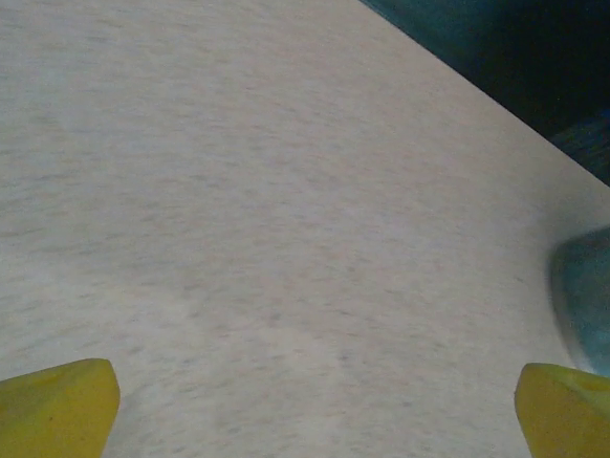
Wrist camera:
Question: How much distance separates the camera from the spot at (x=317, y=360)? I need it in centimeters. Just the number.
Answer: 29.7

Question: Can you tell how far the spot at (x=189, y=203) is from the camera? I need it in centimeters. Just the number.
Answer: 28.4

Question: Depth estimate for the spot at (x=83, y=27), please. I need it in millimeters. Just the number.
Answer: 286

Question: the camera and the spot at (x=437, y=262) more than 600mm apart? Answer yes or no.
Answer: no

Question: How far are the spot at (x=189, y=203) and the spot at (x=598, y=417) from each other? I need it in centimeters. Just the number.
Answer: 25.8

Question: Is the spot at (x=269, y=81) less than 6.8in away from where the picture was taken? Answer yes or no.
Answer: no

